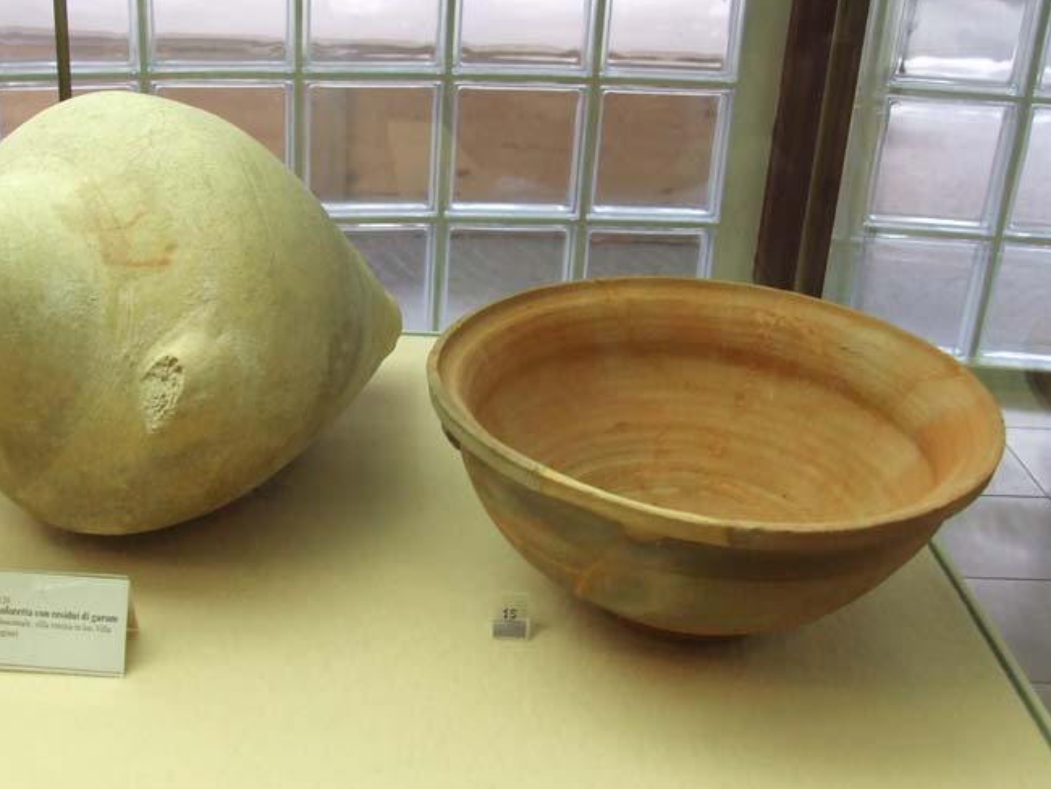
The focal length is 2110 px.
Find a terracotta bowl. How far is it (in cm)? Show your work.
Position in the image: (712, 443)
Edges: (438, 413), (985, 477)
Span in pixels = √((985 − 438)² + (477 − 413)²) = 551 px
True span ≈ 28.5 cm
Distance = focal length × true span ÷ span in pixels = 2110 × 28.5 ÷ 551 = 109.1 cm
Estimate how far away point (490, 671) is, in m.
1.007
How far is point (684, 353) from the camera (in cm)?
115.0
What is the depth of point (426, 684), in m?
0.995
